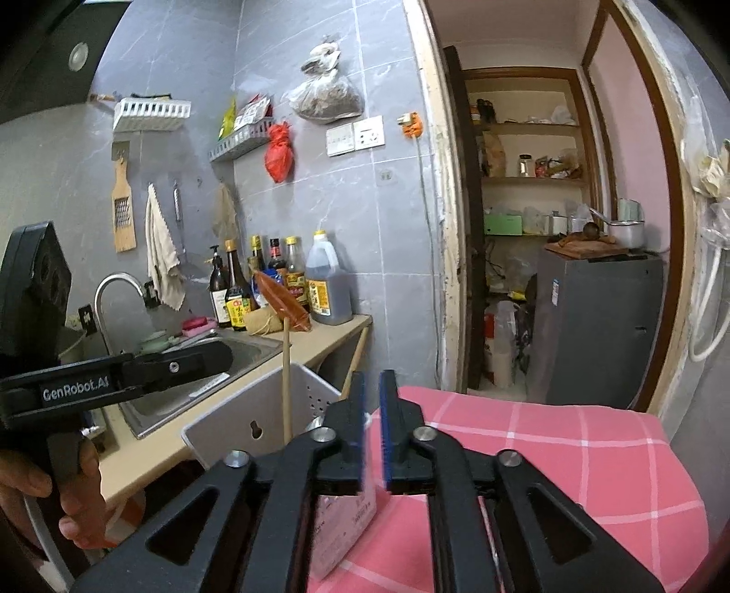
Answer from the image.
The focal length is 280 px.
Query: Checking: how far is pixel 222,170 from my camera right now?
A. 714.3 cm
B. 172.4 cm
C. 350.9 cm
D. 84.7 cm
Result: D. 84.7 cm
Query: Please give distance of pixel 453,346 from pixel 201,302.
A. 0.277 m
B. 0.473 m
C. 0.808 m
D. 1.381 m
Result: C. 0.808 m
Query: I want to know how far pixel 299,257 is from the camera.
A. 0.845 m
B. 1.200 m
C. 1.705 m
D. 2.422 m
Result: A. 0.845 m
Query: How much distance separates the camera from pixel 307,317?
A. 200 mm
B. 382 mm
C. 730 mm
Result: C. 730 mm
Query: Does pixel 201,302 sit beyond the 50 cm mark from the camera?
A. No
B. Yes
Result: B. Yes
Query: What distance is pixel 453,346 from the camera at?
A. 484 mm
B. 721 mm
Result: B. 721 mm
